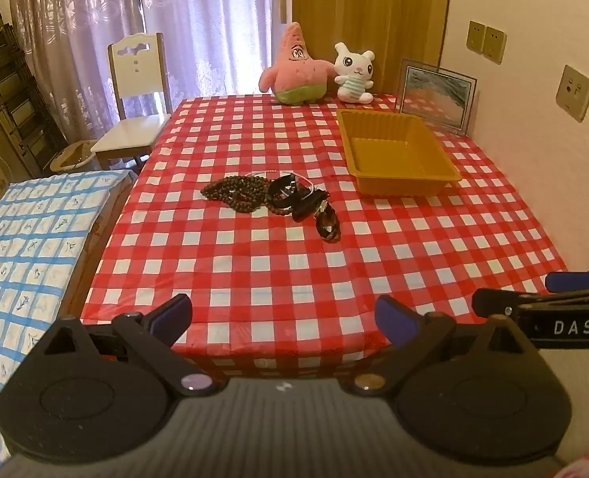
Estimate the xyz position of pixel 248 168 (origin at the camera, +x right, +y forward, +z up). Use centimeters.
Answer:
(-9.1, 56.8, 13.9)

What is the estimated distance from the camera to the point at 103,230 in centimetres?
88.1

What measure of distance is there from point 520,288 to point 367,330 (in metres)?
0.280

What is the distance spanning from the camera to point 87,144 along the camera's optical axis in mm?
1617

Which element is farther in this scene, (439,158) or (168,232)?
(439,158)

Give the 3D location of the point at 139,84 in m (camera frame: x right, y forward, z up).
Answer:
(-0.899, 1.376, 0.892)

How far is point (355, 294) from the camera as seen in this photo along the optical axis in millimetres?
378

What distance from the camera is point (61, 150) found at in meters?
1.633

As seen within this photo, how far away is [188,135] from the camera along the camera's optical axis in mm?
658

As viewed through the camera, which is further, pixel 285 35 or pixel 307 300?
pixel 285 35

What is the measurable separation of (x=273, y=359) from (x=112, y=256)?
0.972 ft

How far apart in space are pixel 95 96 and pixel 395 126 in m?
1.851

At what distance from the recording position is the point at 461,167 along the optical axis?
59.1cm

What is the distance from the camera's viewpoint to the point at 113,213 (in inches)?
37.53

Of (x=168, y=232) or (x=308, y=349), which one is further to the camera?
(x=168, y=232)

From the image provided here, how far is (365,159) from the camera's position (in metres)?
0.596

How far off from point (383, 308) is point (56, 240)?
105.6cm
